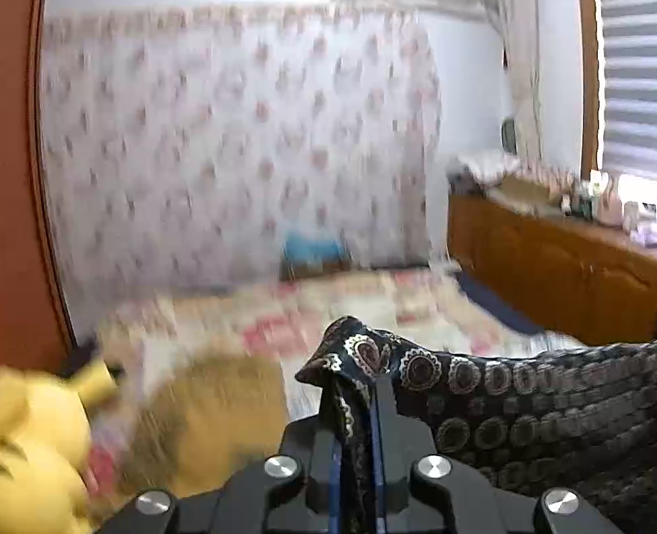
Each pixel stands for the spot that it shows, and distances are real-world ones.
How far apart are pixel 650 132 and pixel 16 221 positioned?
251.3 cm

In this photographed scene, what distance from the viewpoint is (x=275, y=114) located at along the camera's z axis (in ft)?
6.808

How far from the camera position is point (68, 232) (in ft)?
6.190

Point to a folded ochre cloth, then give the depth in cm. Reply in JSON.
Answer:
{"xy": [214, 409], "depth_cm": 45.6}

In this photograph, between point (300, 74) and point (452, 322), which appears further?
point (300, 74)

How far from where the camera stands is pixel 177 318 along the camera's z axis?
4.496ft

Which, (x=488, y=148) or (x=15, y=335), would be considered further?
(x=488, y=148)

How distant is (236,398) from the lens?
1.573ft

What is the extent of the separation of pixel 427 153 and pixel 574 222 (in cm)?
98.8

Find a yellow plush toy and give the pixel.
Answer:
(25,476)

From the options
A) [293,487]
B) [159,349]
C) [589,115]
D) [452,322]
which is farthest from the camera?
[589,115]

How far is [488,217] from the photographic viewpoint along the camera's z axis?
216.4 cm

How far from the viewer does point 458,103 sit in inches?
91.79

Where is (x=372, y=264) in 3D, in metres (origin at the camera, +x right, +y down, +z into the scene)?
(0.262, -0.016, 2.450)

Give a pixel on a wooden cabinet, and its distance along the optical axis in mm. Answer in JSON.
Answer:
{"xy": [577, 267], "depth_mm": 1567}

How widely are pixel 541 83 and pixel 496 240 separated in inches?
39.64

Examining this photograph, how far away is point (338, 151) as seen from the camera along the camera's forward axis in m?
2.232

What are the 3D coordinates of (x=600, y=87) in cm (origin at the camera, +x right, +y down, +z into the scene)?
(142.5, -97.2, 169.6)

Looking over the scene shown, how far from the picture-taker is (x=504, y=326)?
1.304 meters

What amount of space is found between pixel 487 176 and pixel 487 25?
42.38 inches
